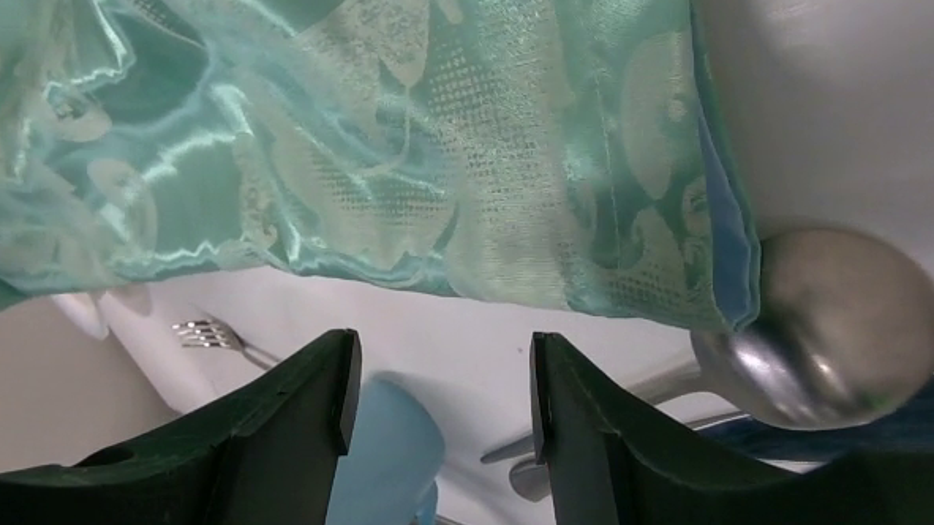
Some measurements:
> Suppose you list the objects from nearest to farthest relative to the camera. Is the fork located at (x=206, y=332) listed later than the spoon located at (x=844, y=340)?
Yes
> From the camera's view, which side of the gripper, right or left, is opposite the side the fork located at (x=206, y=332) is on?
Right
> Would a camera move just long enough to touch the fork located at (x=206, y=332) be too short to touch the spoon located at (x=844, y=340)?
No
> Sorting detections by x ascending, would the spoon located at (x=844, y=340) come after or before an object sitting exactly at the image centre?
After
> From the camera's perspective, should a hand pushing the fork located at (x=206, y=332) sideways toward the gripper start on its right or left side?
Left
